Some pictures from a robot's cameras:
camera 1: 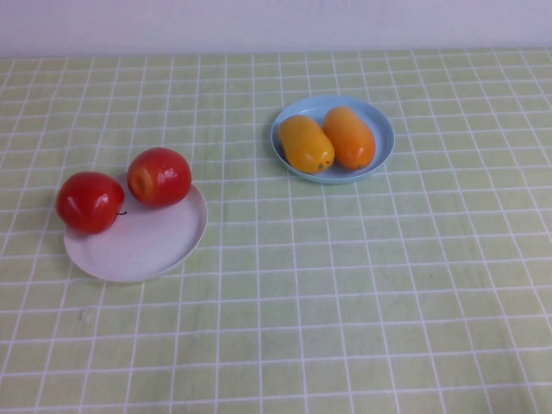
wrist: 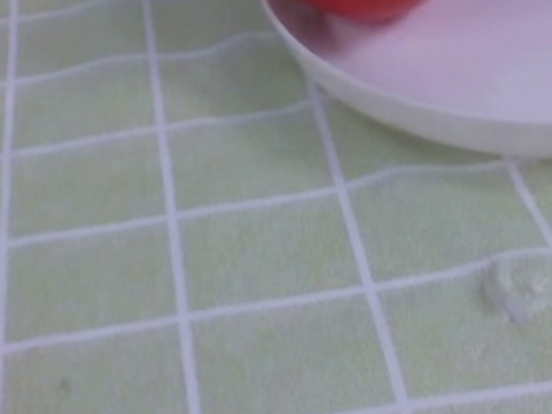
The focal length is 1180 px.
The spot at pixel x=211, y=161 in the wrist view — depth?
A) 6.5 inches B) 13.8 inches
B) 13.8 inches
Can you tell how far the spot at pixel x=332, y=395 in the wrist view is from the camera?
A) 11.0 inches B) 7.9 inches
A) 11.0 inches
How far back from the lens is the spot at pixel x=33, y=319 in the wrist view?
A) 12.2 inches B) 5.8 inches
A) 12.2 inches
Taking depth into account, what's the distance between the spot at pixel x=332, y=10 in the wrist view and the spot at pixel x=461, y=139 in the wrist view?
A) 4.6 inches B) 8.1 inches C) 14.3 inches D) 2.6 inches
D) 2.6 inches
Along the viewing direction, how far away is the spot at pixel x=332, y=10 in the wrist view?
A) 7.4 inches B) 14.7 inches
B) 14.7 inches
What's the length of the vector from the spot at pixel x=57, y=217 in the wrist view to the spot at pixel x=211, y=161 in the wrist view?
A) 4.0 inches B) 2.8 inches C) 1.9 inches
C) 1.9 inches
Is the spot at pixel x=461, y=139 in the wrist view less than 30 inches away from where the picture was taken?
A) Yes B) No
A) Yes
